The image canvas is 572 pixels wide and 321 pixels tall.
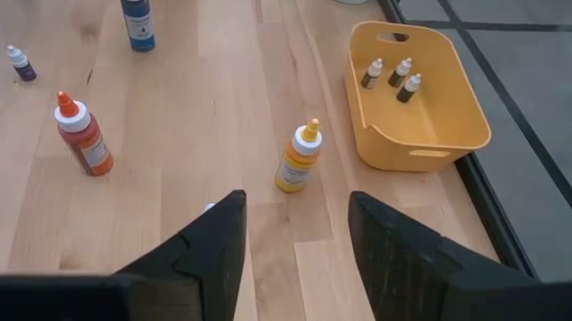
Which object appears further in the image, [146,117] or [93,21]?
[93,21]

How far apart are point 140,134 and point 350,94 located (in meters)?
0.278

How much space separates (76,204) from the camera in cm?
35.3

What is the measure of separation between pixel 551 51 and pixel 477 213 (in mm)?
2349

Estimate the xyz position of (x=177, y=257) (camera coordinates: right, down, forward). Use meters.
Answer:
(-0.021, 0.019, 0.065)

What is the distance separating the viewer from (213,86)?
470 mm

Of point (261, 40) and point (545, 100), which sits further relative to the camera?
point (545, 100)

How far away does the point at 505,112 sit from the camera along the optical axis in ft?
5.958

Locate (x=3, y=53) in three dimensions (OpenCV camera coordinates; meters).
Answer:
(-0.378, -0.143, 0.432)

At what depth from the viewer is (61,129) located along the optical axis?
0.993 ft

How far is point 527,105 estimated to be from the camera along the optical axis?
6.147ft

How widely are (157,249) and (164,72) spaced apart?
1.461 feet

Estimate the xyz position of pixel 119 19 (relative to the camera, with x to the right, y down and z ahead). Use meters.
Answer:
(-0.253, -0.215, 0.503)

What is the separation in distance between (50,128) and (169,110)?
5.51 inches

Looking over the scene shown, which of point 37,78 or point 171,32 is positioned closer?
point 37,78

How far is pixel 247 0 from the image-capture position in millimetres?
582

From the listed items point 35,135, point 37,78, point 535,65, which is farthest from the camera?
point 535,65

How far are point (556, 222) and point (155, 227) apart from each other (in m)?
1.716

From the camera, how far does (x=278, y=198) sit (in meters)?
0.403

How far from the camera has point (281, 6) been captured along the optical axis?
0.589m

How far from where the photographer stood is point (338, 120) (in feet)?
1.576

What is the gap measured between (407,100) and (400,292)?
47.5 centimetres

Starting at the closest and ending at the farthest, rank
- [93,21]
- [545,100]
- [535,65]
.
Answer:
[93,21] → [545,100] → [535,65]
